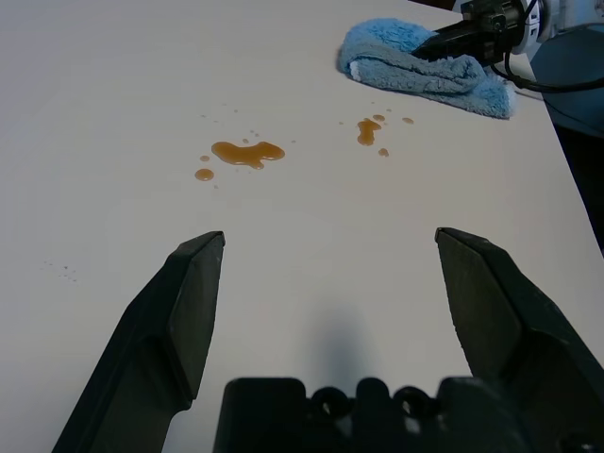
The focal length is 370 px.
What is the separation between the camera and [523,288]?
0.282 feet

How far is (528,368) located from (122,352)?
0.277ft

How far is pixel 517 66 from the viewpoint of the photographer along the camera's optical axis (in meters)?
0.49

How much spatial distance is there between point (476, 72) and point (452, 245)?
0.35 metres

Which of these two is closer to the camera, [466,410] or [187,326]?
[466,410]

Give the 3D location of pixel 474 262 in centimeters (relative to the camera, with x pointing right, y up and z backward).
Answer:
(4.6, -0.9, -10.0)

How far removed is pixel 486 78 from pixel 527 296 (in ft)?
1.30

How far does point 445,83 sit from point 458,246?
33.6cm

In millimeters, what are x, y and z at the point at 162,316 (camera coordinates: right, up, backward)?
(-31, -20, -82)

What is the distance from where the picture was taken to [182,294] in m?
0.09

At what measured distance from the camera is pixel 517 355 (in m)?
0.08

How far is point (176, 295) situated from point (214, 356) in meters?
0.10

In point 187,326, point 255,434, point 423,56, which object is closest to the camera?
point 255,434

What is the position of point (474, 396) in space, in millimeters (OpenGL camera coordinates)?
(28, -27, -60)

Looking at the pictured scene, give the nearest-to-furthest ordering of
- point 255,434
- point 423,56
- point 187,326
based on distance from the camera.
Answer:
point 255,434 → point 187,326 → point 423,56

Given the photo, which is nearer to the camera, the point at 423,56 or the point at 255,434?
the point at 255,434

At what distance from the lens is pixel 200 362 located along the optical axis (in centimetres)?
9.7

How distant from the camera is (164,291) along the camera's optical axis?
3.52 inches

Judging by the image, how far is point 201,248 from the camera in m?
0.11

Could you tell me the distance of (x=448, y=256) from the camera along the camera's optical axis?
117 mm

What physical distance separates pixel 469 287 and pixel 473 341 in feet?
0.05

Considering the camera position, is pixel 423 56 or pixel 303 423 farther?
pixel 423 56

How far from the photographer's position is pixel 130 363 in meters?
0.07
